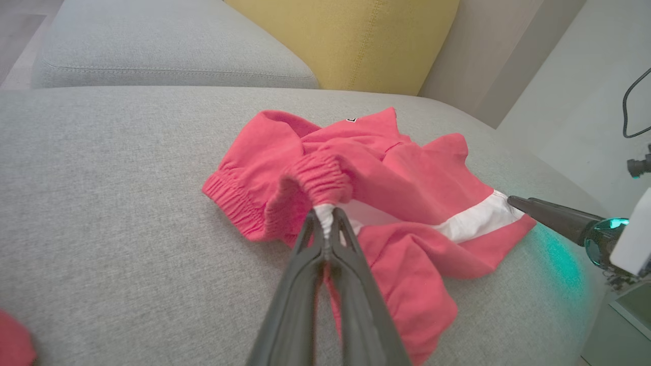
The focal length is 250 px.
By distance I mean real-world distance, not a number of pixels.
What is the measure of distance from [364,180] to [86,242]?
15.9 centimetres

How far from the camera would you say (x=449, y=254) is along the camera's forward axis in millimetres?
134

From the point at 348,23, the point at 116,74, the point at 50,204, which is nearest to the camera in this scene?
the point at 50,204

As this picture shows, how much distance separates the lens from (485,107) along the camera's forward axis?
0.70 m

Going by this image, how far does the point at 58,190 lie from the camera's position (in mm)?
153

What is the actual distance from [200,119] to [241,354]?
0.733ft

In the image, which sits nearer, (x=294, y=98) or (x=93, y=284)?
(x=93, y=284)

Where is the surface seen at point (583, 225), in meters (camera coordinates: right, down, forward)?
(0.221, 0.027, 0.203)

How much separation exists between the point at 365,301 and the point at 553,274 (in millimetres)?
294

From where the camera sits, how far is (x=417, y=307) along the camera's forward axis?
0.10 m

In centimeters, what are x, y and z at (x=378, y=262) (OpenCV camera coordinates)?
(2.3, 3.0, 10.8)

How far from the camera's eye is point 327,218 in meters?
0.09

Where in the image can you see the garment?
(386, 203)

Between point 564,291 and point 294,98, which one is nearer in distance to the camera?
point 564,291

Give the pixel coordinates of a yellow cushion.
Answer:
[346, 40]

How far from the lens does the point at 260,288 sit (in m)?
0.14

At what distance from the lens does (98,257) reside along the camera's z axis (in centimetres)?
13.1

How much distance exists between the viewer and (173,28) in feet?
1.67

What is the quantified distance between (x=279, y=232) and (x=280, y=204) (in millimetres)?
24
